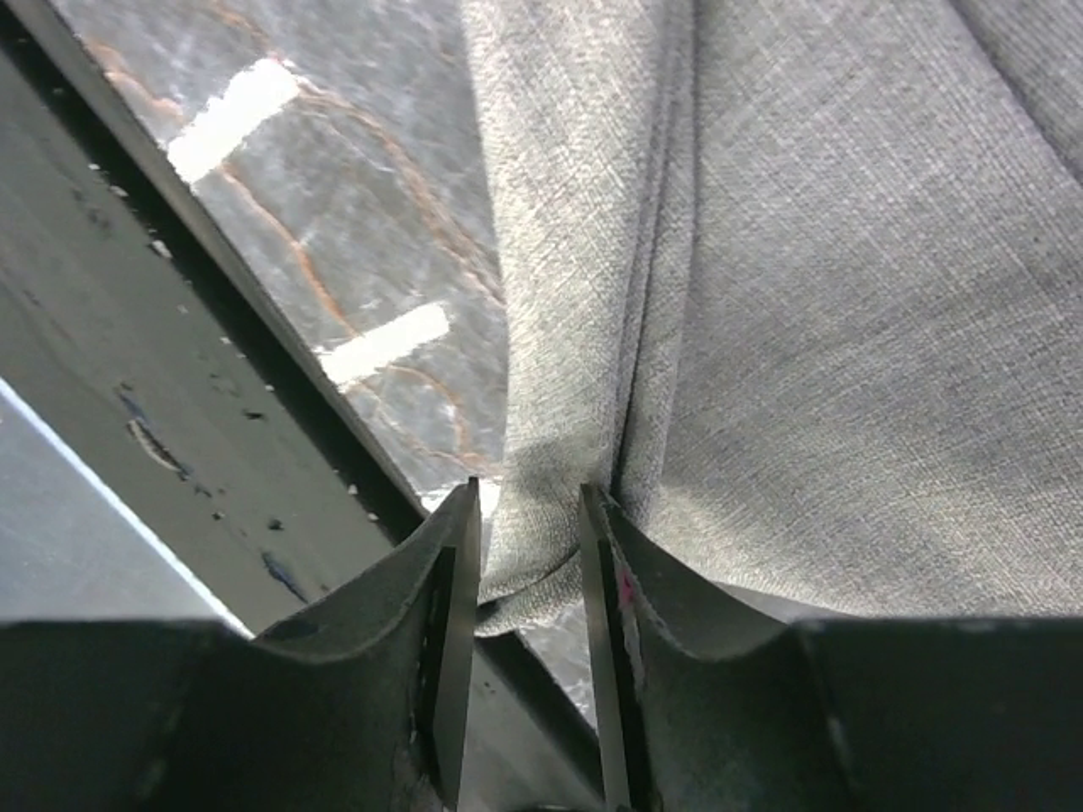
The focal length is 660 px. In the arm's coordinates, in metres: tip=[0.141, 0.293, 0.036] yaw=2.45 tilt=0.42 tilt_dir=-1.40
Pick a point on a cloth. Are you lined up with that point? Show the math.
Cloth: at (791, 219)
Where the gripper would land: (545, 468)
Error right in the picture ≈ 0.044 m
Error up in the picture ≈ 0.060 m
Picture right, in the arm's axes = (cos(yaw), sin(yaw)) = (cos(2.45), sin(2.45)) = (-0.770, 0.638)
Picture up, in the arm's axes = (-sin(yaw), cos(yaw)) = (-0.638, -0.770)
Move = error right × picture right + error up × picture up = 0.044 × (-0.770, 0.638) + 0.060 × (-0.638, -0.770) = (-0.072, -0.018) m
Target = tip + move = (0.141, 0.293) + (-0.072, -0.018) = (0.069, 0.275) m
Distance to move = √((-0.072)² + (-0.018)²) = 0.074 m
Lined up (within 0.02 m)? 0.074 ≥ 0.02, so no
